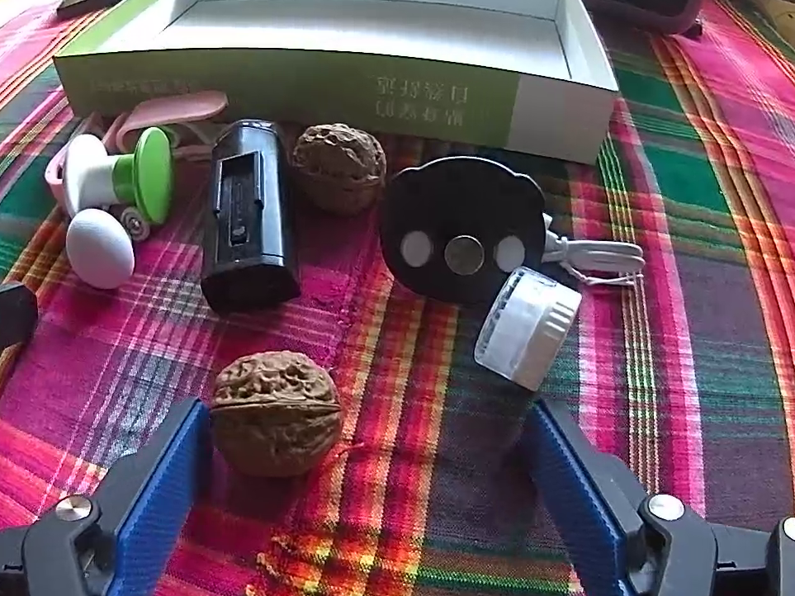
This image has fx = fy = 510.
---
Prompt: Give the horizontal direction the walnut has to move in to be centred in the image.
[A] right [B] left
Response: [A] right

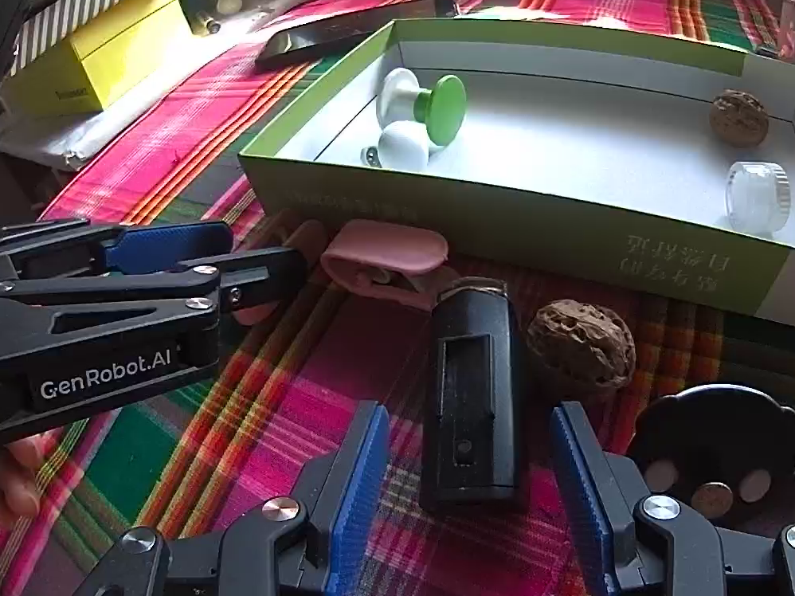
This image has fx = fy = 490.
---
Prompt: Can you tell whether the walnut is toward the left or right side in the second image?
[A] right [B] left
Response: [A] right

